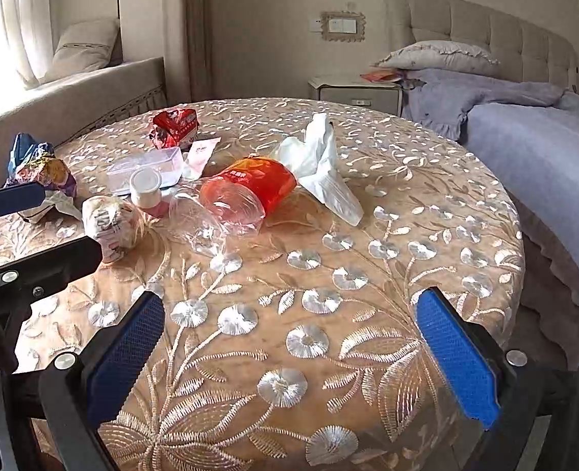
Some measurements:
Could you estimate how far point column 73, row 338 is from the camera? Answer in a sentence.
I'd say 16.2 cm.
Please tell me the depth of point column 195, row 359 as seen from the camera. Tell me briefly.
15.9 cm, roughly.
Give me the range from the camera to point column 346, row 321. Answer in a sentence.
That's 18.1 cm.
